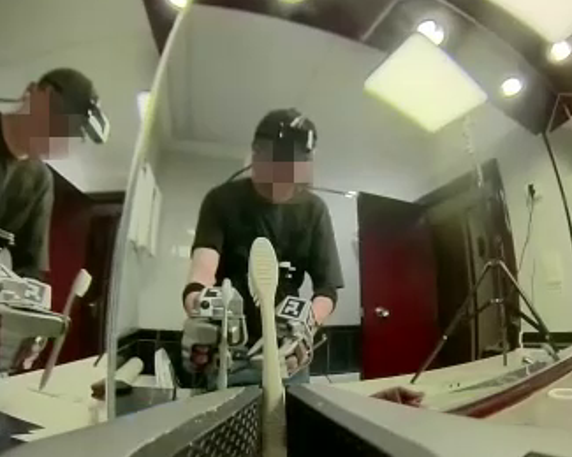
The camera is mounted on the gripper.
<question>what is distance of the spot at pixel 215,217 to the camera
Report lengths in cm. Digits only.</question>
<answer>90</answer>
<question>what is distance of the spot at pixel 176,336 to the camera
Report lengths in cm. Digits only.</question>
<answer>145</answer>
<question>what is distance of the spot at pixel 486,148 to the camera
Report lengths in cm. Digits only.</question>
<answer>154</answer>
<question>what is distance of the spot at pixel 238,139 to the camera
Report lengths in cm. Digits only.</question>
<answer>178</answer>
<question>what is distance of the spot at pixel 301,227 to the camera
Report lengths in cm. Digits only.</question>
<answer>95</answer>
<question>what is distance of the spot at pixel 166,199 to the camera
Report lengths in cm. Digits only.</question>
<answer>165</answer>
